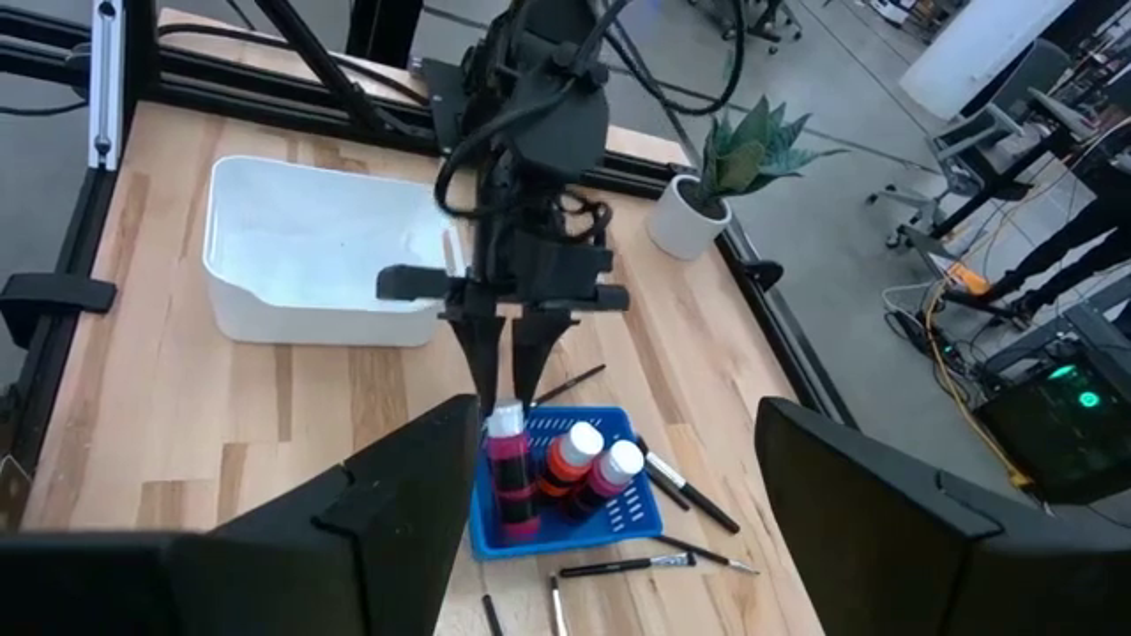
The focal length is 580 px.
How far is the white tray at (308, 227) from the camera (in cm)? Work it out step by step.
Physical span: about 15.6 cm
Edge pixels: (325, 343), (341, 172)
Span in pixels = sqrt((341 - 325)^2 + (343 - 172)^2) = 172 px
Distance = focal length * physical span / span in pixels = 580 * 15.6 / 172 = 52.6 cm
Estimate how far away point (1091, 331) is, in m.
2.508
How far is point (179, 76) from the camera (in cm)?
60.1
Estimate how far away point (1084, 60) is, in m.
3.343
